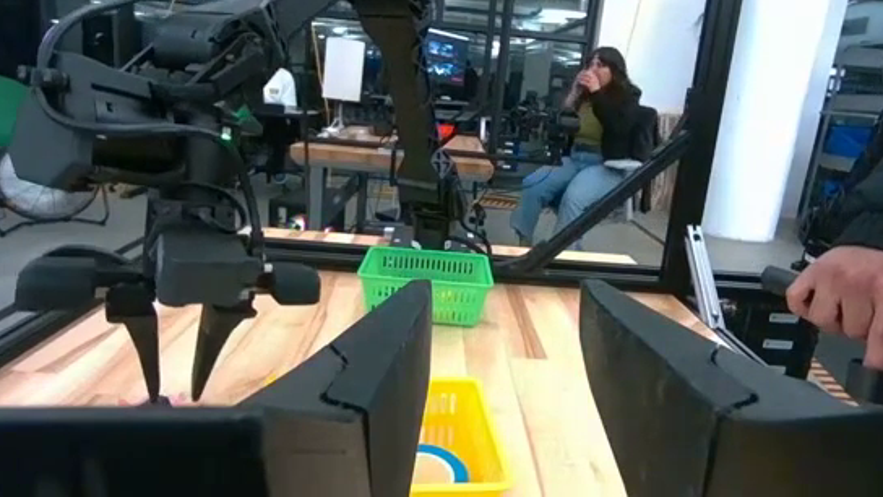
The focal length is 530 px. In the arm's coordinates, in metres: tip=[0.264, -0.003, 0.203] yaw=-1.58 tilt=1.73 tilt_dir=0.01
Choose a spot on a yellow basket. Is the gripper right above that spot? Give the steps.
Yellow basket: pixel (460, 431)
Spot straight below the gripper: below the image
Offset right in the image ≈ 0.005 m
Offset up in the image ≈ 0.243 m
Image right, in the arm's axes = (cos(yaw), sin(yaw)) = (cos(-1.58), sin(-1.58)) = (-0.009, -1.000)
Image up, in the arm's axes = (-sin(yaw), cos(yaw)) = (1.000, -0.009)
Move = offset right × image right + offset up × image up = 0.005 × (-0.009, -1.000) + 0.243 × (1.000, -0.009) = (0.243, -0.007) m
Goal = tip + move = (0.264, -0.003) + (0.243, -0.007) = (0.507, -0.010) m
Length of the move = √(0.243² + (-0.007)²) = 0.243 m
Lined up (within 0.02 m)? 0.243 ≥ 0.02, so no
